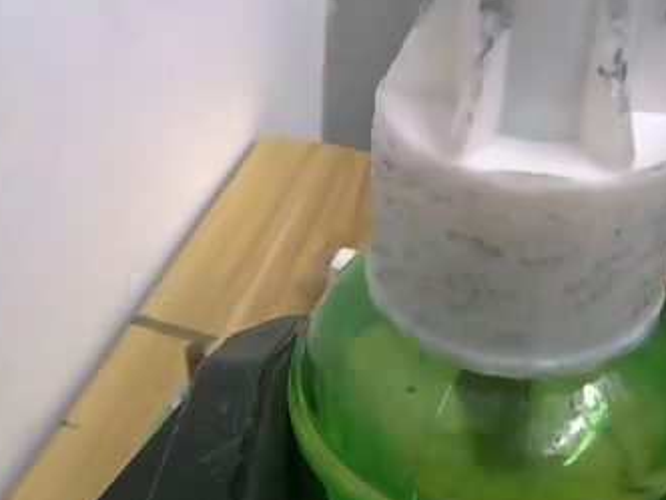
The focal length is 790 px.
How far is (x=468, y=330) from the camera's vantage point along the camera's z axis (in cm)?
6.0

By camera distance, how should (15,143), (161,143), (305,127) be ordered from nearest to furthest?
(15,143), (161,143), (305,127)

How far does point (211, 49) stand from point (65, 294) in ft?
0.639

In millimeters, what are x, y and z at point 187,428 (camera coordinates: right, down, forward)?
(-12, 15, 69)

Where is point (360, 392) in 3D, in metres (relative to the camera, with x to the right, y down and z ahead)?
(0.002, 0.012, 0.067)

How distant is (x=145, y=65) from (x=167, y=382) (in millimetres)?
157

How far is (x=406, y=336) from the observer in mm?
65

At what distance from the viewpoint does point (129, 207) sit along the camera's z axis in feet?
1.346

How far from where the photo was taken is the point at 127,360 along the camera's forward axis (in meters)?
0.399

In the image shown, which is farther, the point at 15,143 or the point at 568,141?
the point at 15,143

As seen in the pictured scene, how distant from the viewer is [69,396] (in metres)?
0.373

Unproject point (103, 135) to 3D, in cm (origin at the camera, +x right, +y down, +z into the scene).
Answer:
(-10.3, -5.2, 37.5)

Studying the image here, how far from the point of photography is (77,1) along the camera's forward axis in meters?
0.342

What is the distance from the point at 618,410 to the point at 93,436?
329 millimetres

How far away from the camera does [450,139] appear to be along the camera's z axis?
0.056 meters

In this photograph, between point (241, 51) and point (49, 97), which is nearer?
point (49, 97)

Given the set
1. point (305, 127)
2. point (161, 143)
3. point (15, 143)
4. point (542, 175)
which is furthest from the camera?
point (305, 127)

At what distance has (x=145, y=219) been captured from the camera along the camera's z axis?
43.0 centimetres

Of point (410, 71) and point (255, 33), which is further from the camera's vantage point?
point (255, 33)

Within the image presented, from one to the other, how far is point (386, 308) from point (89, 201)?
32.7cm

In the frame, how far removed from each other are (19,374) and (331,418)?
0.295 meters

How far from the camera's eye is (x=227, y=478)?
0.206 feet

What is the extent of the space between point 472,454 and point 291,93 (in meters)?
0.624
